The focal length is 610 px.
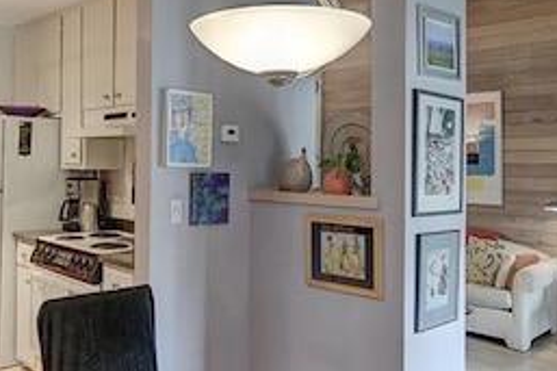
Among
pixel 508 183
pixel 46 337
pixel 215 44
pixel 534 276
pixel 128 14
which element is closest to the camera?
pixel 215 44

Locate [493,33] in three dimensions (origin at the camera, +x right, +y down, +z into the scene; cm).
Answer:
(195, -140, 586)

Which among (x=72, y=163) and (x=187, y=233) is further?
(x=72, y=163)

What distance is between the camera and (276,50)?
4.62 feet

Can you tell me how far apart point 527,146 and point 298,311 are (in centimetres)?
353

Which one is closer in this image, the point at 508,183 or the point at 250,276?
the point at 250,276

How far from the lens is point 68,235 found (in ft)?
12.9

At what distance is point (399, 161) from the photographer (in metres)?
2.58

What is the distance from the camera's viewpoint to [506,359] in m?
4.79

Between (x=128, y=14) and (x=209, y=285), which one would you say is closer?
(x=209, y=285)

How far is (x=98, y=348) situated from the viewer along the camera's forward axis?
1.81 metres

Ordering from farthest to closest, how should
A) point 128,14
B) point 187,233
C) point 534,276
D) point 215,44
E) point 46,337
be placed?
point 534,276, point 128,14, point 187,233, point 46,337, point 215,44

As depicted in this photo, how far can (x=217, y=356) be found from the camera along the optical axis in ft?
10.3

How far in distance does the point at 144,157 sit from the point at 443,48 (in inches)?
56.8

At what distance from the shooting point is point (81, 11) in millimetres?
4091

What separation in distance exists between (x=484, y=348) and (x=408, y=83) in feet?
10.5

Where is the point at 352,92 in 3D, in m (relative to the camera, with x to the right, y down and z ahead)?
(0.71, -0.94, 6.25)

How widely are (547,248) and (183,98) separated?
4.00 m

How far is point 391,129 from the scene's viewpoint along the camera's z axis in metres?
2.63

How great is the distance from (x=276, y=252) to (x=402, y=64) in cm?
116

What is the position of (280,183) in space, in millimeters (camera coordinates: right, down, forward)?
(-5, -11, 3372)

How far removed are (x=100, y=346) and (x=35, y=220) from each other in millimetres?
2644

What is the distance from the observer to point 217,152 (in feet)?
10.3
